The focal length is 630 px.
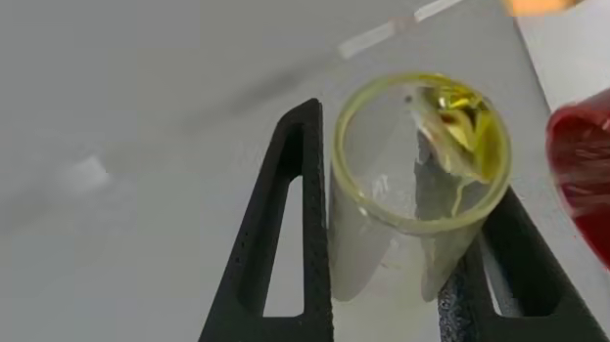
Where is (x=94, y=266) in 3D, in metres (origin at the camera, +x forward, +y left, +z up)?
(0.413, 0.136, -0.061)

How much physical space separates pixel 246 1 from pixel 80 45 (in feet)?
0.344

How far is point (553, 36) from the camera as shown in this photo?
0.390m

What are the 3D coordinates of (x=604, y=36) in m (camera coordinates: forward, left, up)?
(0.338, -0.164, 0.074)

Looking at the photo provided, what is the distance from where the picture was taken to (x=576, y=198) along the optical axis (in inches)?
10.21

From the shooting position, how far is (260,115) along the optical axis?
412mm

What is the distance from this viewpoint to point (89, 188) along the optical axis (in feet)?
1.322

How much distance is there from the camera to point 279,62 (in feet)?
1.337

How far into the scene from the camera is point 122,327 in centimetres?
42.5

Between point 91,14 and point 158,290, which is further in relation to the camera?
point 158,290

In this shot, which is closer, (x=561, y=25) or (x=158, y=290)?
(x=561, y=25)

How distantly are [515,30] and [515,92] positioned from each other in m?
0.043

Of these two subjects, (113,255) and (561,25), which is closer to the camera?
(561,25)

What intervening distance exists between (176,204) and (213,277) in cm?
5.6

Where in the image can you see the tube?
(422, 150)

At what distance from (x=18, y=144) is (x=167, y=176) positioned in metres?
0.092

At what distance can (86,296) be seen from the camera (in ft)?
1.366

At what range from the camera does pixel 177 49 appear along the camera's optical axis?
395 mm
